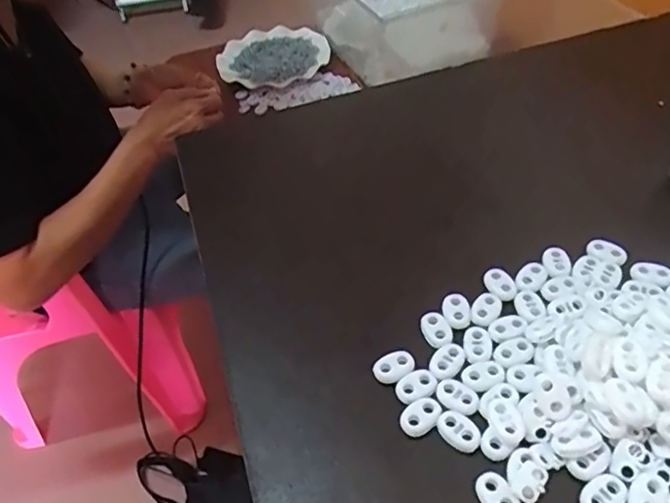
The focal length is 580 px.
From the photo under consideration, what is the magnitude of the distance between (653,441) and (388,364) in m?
0.130

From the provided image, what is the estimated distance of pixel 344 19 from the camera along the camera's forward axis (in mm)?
1034

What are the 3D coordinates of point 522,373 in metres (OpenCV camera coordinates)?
(0.098, 0.064, 0.300)

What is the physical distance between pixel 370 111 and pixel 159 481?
0.823 metres

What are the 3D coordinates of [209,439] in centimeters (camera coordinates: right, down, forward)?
(-24.4, 36.5, 111.7)

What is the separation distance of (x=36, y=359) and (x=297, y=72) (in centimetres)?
76.6

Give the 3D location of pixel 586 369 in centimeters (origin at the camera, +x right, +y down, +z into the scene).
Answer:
(12.2, 5.7, 28.1)

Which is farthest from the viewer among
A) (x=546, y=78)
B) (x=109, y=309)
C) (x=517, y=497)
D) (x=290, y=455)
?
(x=109, y=309)

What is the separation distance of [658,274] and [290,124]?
0.337 metres

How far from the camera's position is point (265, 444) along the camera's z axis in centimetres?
29.1

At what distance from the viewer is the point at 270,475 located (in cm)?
28.0

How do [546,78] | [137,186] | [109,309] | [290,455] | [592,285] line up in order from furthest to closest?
[109,309], [137,186], [546,78], [592,285], [290,455]

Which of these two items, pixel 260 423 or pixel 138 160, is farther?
pixel 138 160

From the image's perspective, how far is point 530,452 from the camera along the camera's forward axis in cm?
26.9

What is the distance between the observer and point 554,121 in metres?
0.548

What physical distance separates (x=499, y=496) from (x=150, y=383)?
2.928ft

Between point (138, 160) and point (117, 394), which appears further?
point (117, 394)

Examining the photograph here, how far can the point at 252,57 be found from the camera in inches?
38.55

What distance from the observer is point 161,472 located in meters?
1.051

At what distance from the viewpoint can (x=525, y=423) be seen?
0.277m

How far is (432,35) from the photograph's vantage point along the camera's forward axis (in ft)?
2.625

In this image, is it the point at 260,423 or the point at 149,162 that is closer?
the point at 260,423

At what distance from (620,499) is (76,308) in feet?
2.714
